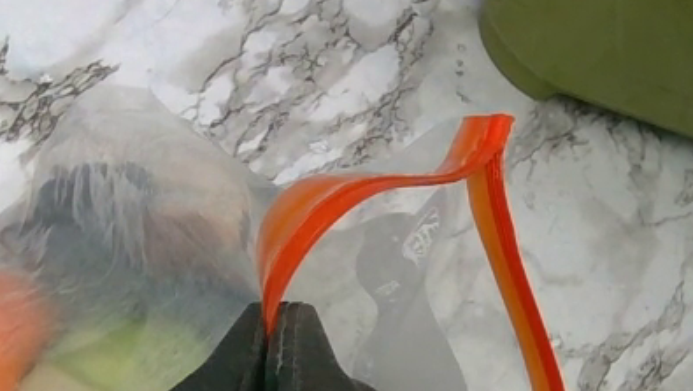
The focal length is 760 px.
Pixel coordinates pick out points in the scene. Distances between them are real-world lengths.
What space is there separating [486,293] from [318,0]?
0.199m

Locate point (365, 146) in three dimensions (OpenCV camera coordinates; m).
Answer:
(0.010, -0.027, 0.425)

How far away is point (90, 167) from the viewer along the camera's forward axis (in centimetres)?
36.0

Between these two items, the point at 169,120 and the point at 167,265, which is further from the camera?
the point at 169,120

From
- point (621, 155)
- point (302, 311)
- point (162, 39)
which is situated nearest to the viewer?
point (302, 311)

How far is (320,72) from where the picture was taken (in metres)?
0.438

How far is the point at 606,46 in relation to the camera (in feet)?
1.338

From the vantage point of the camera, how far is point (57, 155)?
36.7 cm

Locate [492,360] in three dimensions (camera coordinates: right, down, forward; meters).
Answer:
(0.075, 0.086, 0.395)

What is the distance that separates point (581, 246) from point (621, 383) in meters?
0.079

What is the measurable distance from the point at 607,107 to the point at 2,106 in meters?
0.336

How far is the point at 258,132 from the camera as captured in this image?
1.349ft

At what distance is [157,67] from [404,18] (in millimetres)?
156

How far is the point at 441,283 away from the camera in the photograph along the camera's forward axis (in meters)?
0.406

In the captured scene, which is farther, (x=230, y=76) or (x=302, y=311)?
(x=230, y=76)

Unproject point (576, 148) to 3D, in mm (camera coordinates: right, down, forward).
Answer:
(138, -28, 467)

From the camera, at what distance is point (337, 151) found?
0.420 metres

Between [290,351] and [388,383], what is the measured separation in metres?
0.281

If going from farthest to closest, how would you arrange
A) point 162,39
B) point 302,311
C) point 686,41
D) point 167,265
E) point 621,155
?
point 621,155 > point 162,39 > point 686,41 > point 167,265 > point 302,311

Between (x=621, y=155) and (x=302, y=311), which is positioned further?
(x=621, y=155)

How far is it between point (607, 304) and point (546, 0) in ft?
0.555

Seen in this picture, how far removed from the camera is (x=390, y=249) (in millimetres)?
409

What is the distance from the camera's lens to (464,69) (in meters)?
0.468
